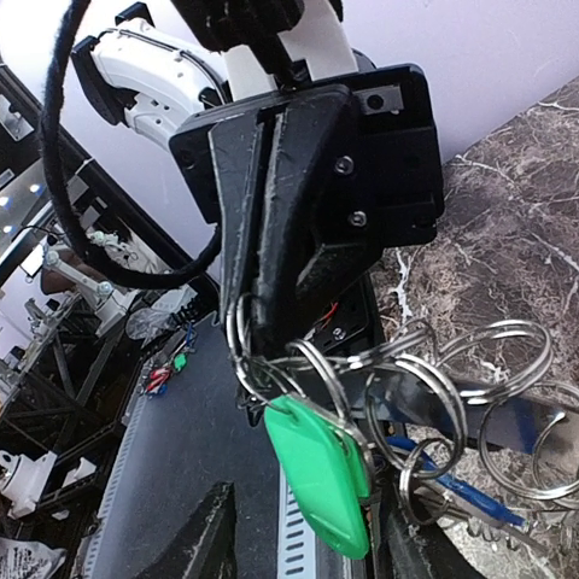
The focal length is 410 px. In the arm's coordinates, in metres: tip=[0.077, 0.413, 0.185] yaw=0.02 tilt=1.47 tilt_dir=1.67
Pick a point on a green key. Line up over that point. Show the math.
Green key: at (321, 458)
Going straight down, the gripper lands: below the image
Error right in the image ≈ 0.017 m
Error up in the image ≈ -0.003 m
Image right, in the arm's axes = (cos(yaw), sin(yaw)) = (cos(0.02), sin(0.02)) = (1.000, 0.020)
Image up, in the arm's axes = (-sin(yaw), cos(yaw)) = (-0.020, 1.000)
Move = error right × image right + error up × image up = 0.017 × (1.000, 0.020) + (-0.003) × (-0.020, 1.000) = (0.017, -0.003) m
Target = tip + move = (0.077, 0.413) + (0.017, -0.003) = (0.094, 0.410) m
Length of the move = √(0.017² + (-0.003)²) = 0.017 m
Lined up before the move (within 0.02 m)? 0.017 < 0.02, so yes
